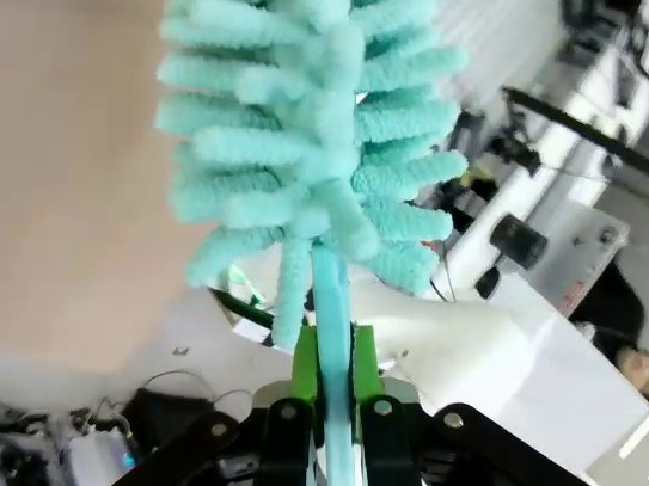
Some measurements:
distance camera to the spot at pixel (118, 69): 0.261m.
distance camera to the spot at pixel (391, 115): 0.114m.
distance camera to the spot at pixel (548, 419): 0.686m.
